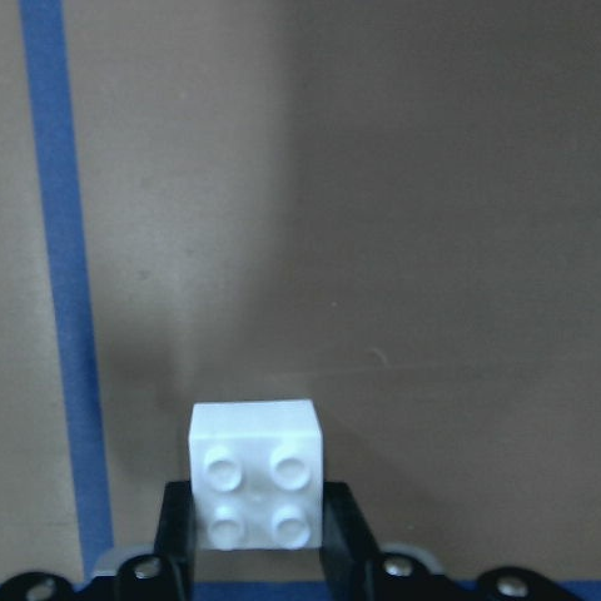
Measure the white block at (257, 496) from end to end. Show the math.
Actual size ~ 3.6 cm
Edge pixels: (254, 402), (259, 548)
Apparent size = sqrt((259 - 254)**2 + (548 - 402)**2) = 146 px
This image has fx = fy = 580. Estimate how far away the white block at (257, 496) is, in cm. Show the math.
Distance from the camera = focal length * actual size / apparent size = 580 * 3.6 / 146 = 14.3 cm
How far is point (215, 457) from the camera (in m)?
0.140
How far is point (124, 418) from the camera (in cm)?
16.4
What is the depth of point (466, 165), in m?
0.142
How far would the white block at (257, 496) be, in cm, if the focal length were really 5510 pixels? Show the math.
Distance from the camera = focal length * actual size / apparent size = 5510 * 3.6 / 146 = 135.9 cm
